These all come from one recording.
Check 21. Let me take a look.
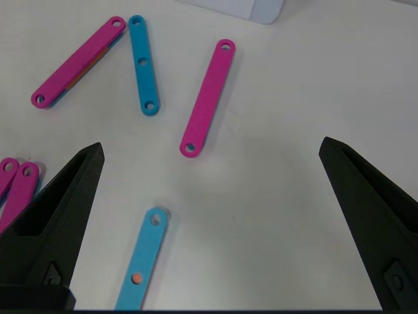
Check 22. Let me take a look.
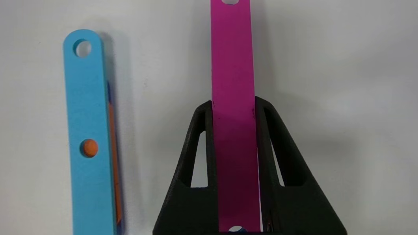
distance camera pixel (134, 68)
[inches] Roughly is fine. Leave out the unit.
5
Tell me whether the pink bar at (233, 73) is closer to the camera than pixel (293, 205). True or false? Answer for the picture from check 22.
false
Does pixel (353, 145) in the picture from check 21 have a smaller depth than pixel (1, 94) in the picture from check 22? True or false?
false
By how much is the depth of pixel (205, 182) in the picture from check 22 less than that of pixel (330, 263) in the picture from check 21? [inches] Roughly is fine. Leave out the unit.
5
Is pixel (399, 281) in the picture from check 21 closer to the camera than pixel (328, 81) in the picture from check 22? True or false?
true
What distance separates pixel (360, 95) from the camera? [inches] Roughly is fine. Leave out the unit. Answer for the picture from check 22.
5
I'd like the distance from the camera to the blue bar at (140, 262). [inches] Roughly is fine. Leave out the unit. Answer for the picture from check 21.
9
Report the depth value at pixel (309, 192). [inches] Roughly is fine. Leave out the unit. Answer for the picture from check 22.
3
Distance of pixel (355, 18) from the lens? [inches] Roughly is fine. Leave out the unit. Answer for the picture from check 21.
12
